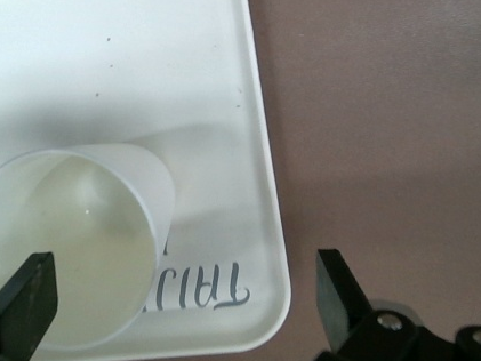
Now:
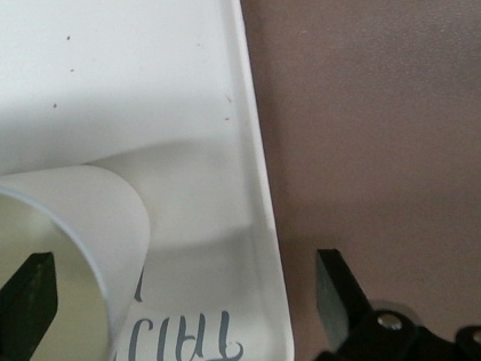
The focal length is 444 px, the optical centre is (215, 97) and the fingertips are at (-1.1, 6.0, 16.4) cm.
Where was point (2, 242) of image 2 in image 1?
[60, 202]
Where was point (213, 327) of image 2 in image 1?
[225, 275]
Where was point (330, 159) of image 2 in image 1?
[323, 141]
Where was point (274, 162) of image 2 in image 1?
[276, 142]
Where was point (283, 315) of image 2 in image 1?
[283, 266]
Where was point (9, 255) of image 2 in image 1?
[63, 213]
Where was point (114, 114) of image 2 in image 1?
[145, 102]
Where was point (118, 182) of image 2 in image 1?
[149, 157]
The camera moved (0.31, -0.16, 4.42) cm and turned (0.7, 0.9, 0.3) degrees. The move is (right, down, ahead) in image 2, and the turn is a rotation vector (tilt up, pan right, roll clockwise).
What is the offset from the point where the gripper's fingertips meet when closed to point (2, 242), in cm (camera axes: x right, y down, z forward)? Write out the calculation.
Same point in image 1: (60, 202)
Lens distortion: small
Corrected for the turn = (60, 202) rotated by (-0.7, -0.9, -0.3) degrees = (52, 209)
Disparity in x = 52 - 2 = 50 px
Pixels from centre = 52 - 215 = -163 px
Depth = (focal length · move right - pixels from centre · move ahead) / disparity = (444 · 0.31 - (-163) · 4.42) / 50 = (137.64 - (-720.46)) / 50 = 858.1 / 50 = 17.2 cm
Right of the camera = (x - centre x) · depth / focal length = (2 - 215) · 17.2 / 444 = -8.3 cm
Down from the camera = (y - centre y) · depth / focal length = (242 - 97) · 17.2 / 444 = 5.6 cm
From the fingertips = (right, down, depth) - fingertips = (-8.3, 5.6, 17.2) - (-1.1, 6.0, 16.4) = (-7.2, -0.4, 0.8) cm
Between the fingers? no
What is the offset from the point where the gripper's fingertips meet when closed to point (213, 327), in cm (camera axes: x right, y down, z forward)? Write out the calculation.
Same point in image 1: (225, 275)
Lens distortion: small
Corrected for the turn = (225, 275) rotated by (-0.7, -0.9, -0.3) degrees = (219, 281)
Disparity in y = 281 - 327 = -46 px
Pixels from centre = 281 - 97 = 184 px
Depth = (focal length · move down - pixels from centre · move ahead) / disparity = (444 · (-0.16) - 184 · 4.42) / (-46) = (-71.04 - 813.28) / (-46) = -884.32 / (-46) = 19.2 cm
Right of the camera = (x - centre x) · depth / focal length = (213 - 215) · 19.2 / 444 = -0.1 cm
Down from the camera = (y - centre y) · depth / focal length = (327 - 97) · 19.2 / 444 = 9.9 cm
From the fingertips = (right, down, depth) - fingertips = (-0.1, 9.9, 19.2) - (-1.1, 6.0, 16.4) = (1.0, 3.9, 2.8) cm
Between the fingers? no
